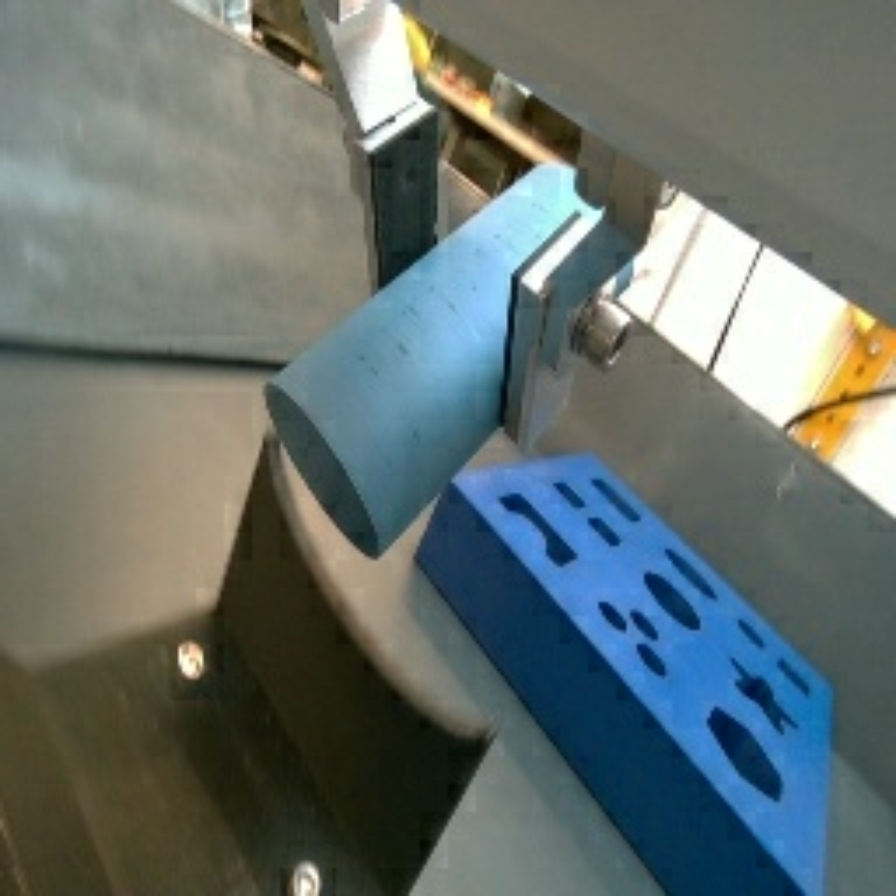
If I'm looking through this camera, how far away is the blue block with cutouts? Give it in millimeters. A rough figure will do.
About 270 mm from the camera.

